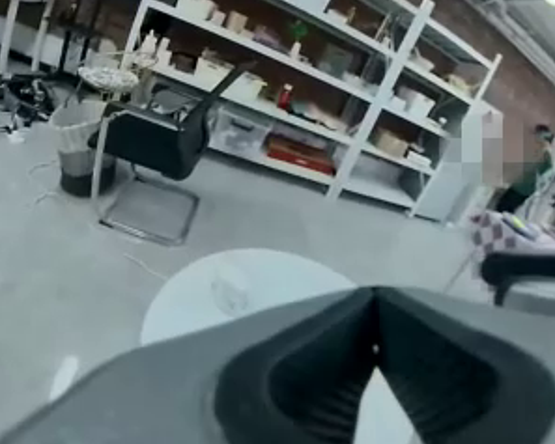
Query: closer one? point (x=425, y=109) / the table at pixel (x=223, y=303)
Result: The table at pixel (x=223, y=303)
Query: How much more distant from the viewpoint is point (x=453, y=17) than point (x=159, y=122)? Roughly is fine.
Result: 105 centimetres
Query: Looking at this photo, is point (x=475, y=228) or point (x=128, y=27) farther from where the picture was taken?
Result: Point (x=128, y=27)
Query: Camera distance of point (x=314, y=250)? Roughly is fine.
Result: 214 centimetres
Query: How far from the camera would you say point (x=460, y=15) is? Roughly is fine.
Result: 231 centimetres
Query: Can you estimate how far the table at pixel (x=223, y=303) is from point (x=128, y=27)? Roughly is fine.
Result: 314 centimetres
